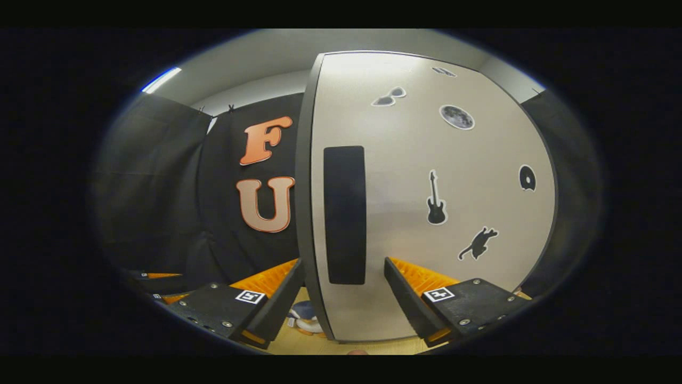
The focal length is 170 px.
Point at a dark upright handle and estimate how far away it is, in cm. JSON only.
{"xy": [345, 213], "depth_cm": 13.7}
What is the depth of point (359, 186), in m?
0.138
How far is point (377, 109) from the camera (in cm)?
14.0
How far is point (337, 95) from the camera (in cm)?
14.4
